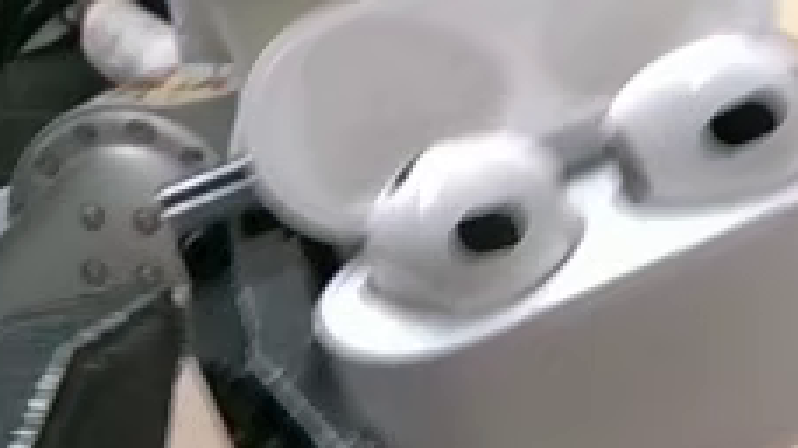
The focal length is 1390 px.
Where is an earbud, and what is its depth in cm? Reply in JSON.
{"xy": [477, 222], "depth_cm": 11.8}
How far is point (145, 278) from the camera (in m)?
0.298
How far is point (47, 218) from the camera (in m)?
0.296
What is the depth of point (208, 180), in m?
0.174
